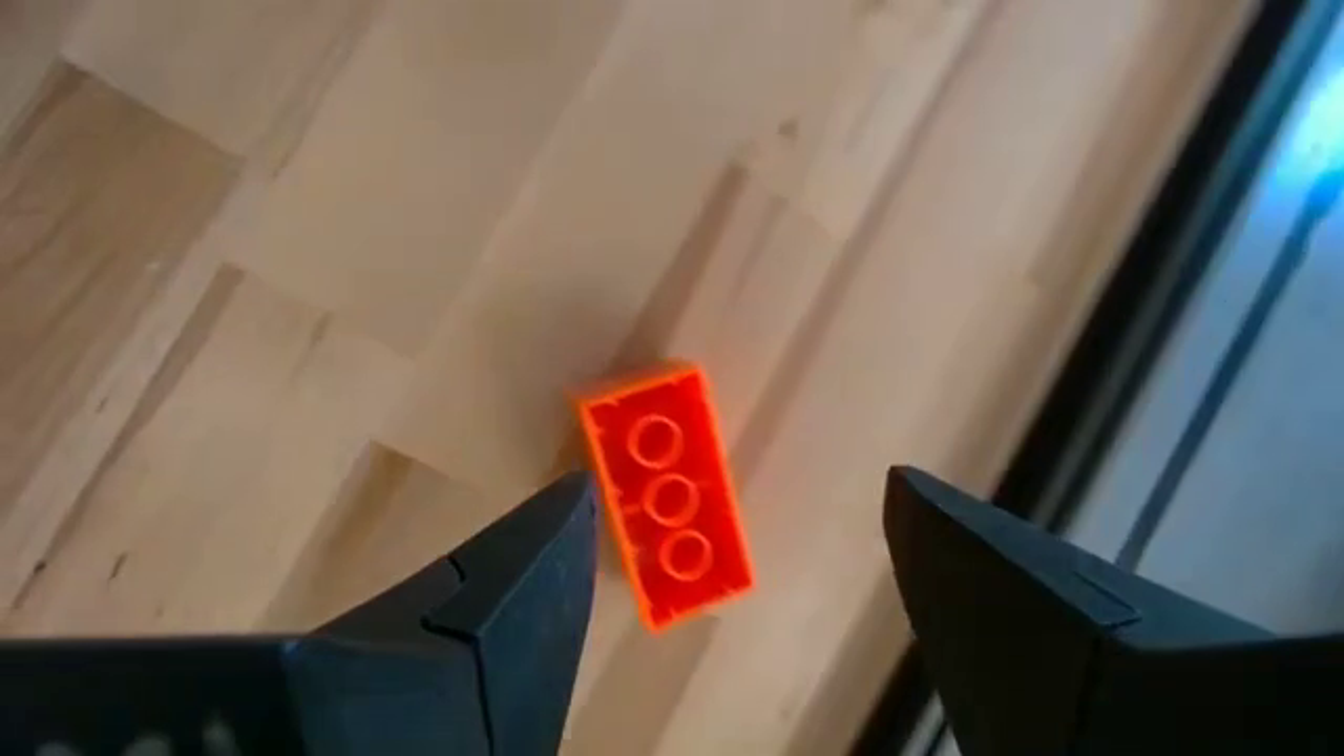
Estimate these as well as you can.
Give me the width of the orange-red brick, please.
3.3 cm

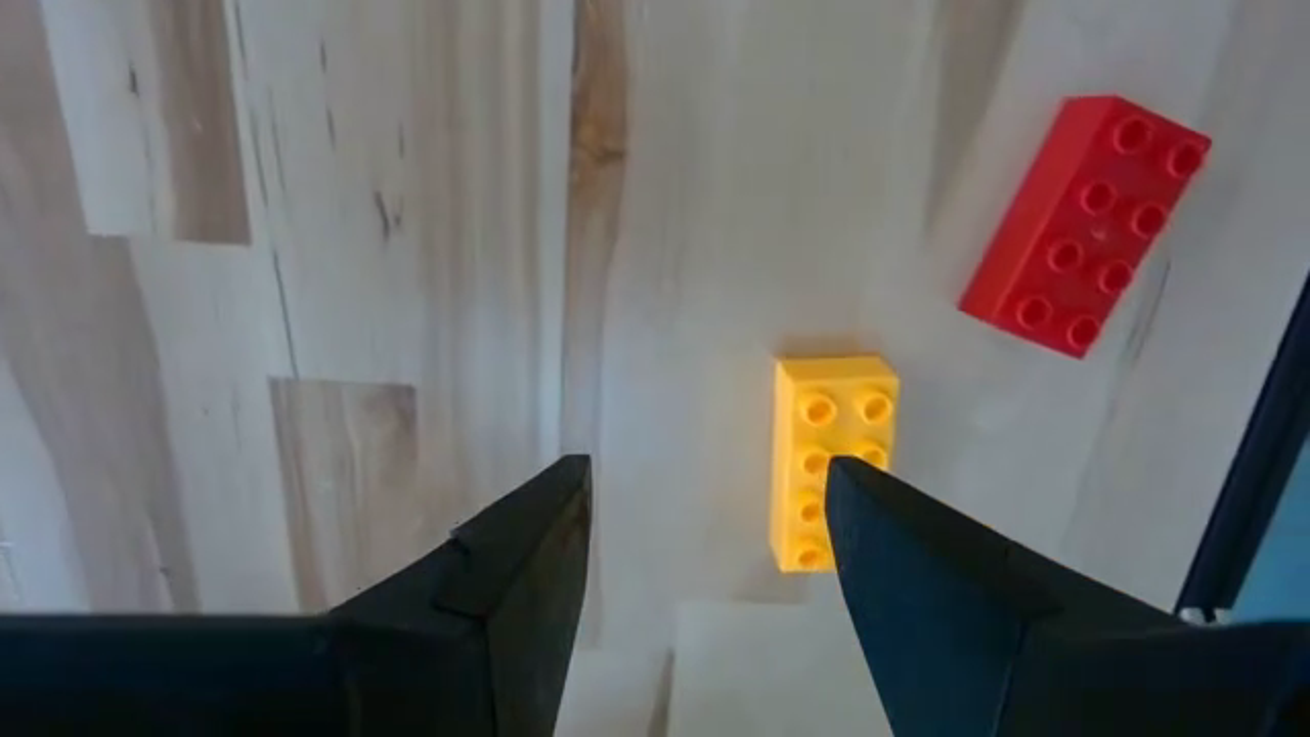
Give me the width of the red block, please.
3.7 cm

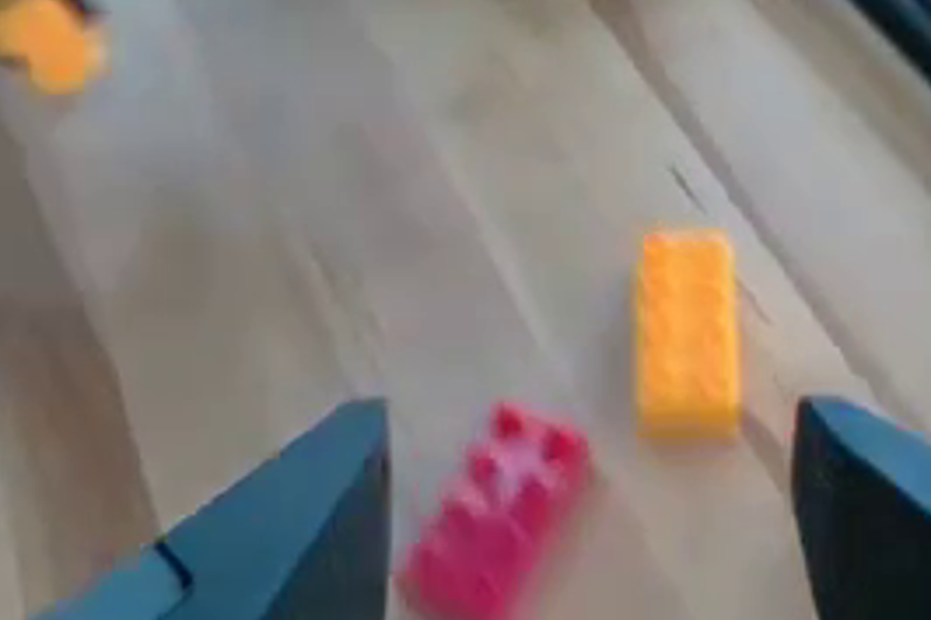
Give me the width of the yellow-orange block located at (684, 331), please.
3.4 cm

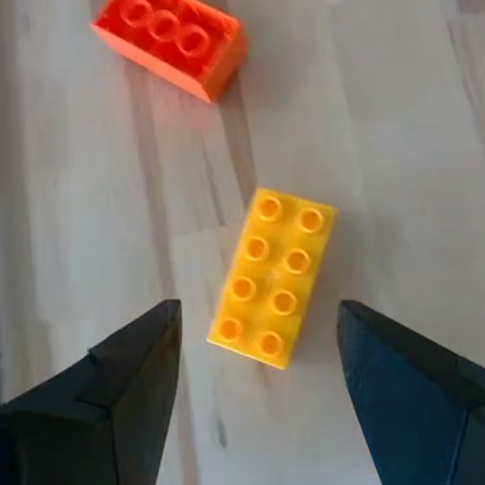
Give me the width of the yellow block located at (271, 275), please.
3.2 cm

